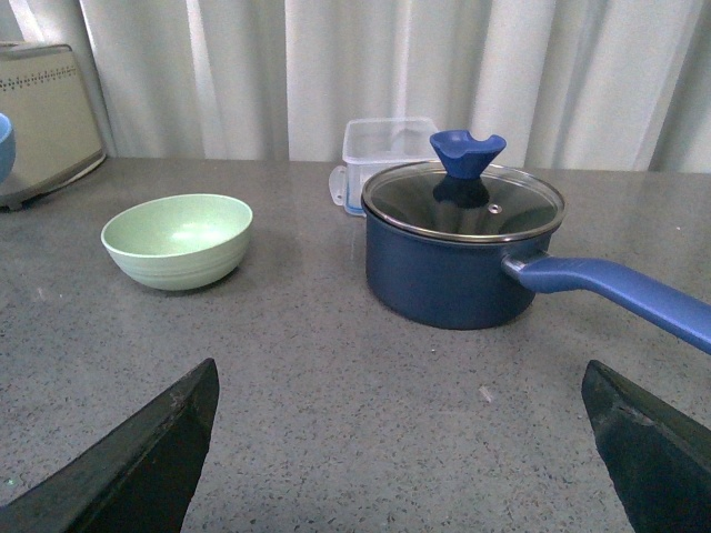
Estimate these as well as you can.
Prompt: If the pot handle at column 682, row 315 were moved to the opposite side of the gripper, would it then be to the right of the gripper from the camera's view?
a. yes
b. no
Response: b. no

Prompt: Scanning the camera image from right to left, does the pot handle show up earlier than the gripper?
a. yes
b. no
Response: a. yes

